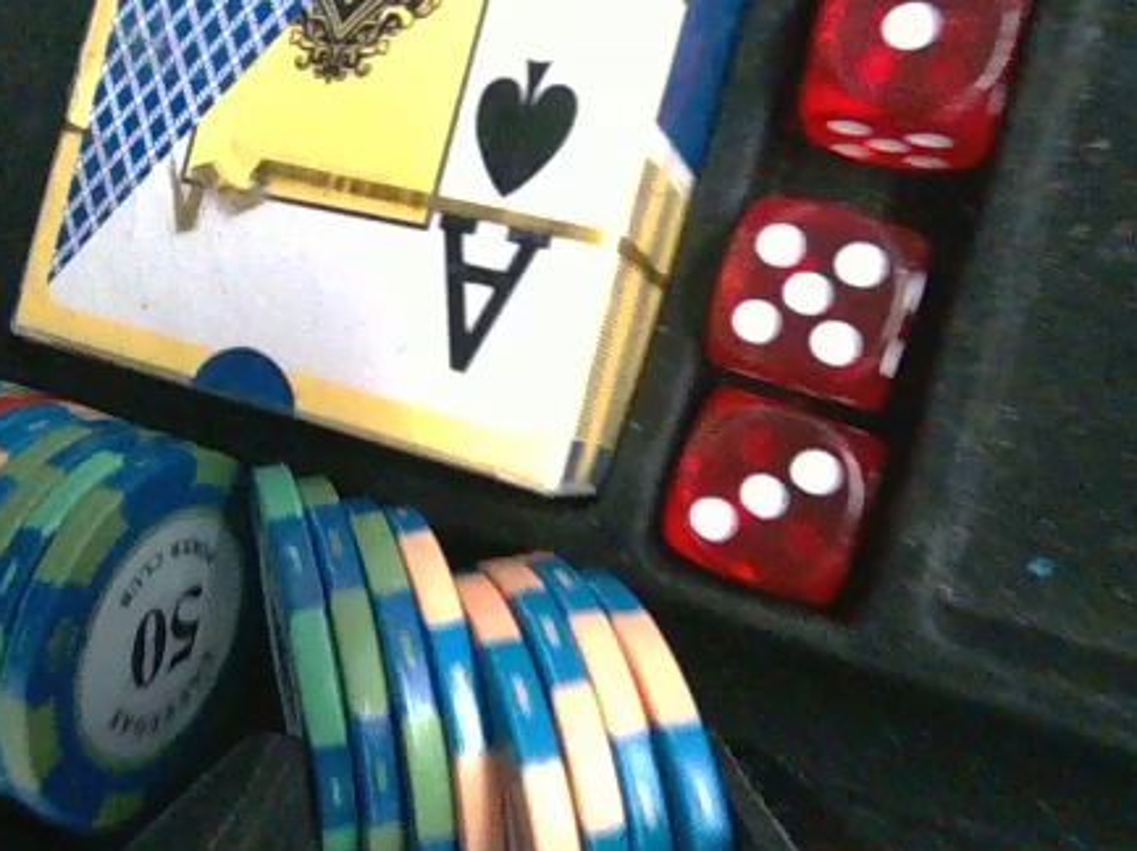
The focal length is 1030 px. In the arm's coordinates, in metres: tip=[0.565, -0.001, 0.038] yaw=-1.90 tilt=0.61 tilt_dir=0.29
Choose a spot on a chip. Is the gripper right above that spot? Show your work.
Chip: pixel (295, 602)
Where the gripper would land: (497, 799)
Offset right in the image: about -0.007 m
Offset up in the image: about 0.021 m
Image right, in the arm's axes = (cos(yaw), sin(yaw)) = (cos(-1.90), sin(-1.90)) = (-0.323, -0.946)
Image up, in the arm's axes = (-sin(yaw), cos(yaw)) = (0.946, -0.323)
Move = offset right * image right + offset up * image up = -0.007 * (-0.323, -0.946) + 0.021 * (0.946, -0.323) = (0.022, 0.000) m
Goal = tip + move = (0.565, -0.001) + (0.022, 0.000) = (0.587, -0.001) m
Distance to move = sqrt(0.022^2 + 0.000^2) = 0.022 m
Lined up (within 0.02 m)? 0.022 >= 0.02, so no
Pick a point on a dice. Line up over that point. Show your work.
Dice: pixel (773, 487)
Where the gripper would land: (497, 799)
Offset right in the image: about 0.025 m
Offset up in the image: about 0.029 m
Image right, in the arm's axes = (cos(yaw), sin(yaw)) = (cos(-1.90), sin(-1.90)) = (-0.323, -0.946)
Image up, in the arm's axes = (-sin(yaw), cos(yaw)) = (0.946, -0.323)
Move = offset right * image right + offset up * image up = 0.025 * (-0.323, -0.946) + 0.029 * (0.946, -0.323) = (0.019, -0.033) m
Goal = tip + move = (0.565, -0.001) + (0.019, -0.033) = (0.584, -0.034) m
Distance to move = sqrt(0.019^2 + (-0.033)^2) = 0.038 m
Lined up already (within 0.02 m)? 0.038 >= 0.02, so no
